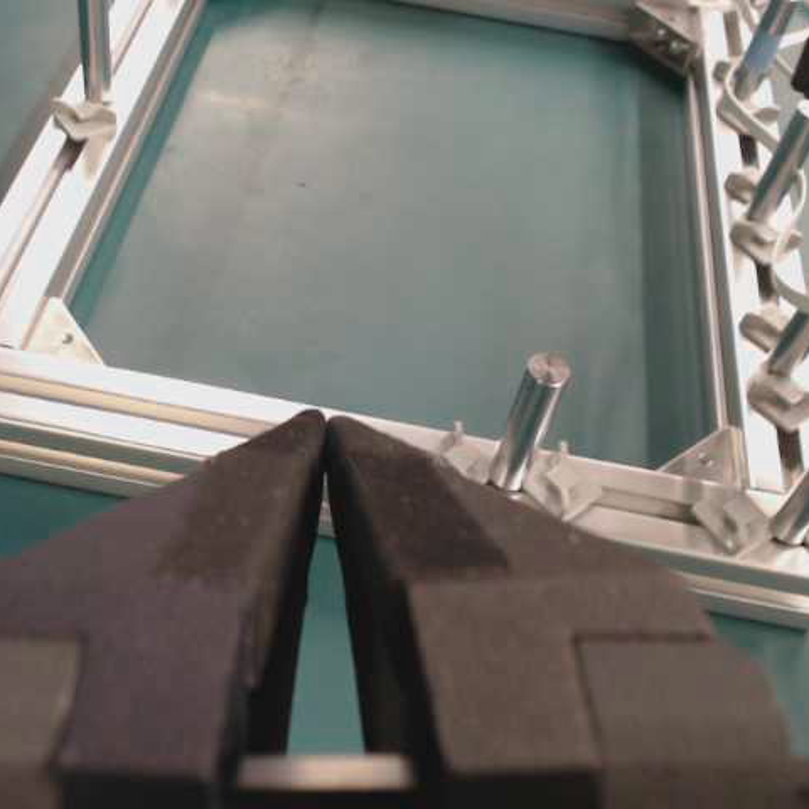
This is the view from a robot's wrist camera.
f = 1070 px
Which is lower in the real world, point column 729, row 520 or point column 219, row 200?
point column 219, row 200
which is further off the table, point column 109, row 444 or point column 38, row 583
point column 38, row 583
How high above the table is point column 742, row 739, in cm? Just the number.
24.7
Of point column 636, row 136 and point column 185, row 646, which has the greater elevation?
point column 185, row 646
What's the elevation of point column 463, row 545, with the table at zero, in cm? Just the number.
23.5
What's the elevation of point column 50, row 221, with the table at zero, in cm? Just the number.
2.4
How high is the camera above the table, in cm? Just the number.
30.0
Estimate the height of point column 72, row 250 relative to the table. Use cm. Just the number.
1.7
